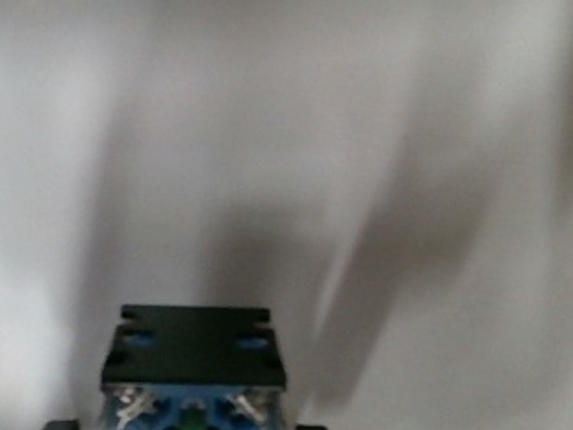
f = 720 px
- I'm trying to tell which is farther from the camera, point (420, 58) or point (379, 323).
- point (379, 323)
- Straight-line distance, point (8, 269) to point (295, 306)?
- 6.5 cm
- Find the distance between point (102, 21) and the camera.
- 13.6 cm
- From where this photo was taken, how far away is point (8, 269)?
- 15.7 cm
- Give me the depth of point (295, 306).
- 16.3 cm
